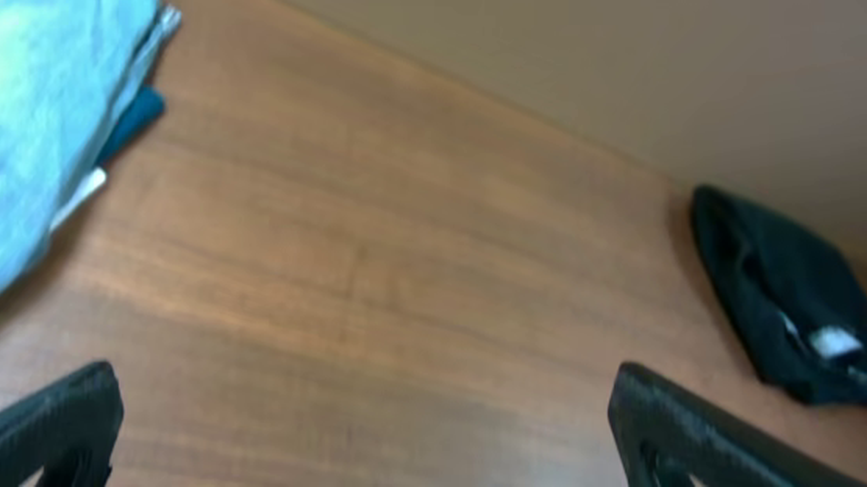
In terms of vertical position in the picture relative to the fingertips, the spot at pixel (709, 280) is further up.
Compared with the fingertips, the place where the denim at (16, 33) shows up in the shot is higher.
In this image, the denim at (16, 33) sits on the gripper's left.
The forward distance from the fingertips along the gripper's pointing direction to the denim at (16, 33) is 300mm.
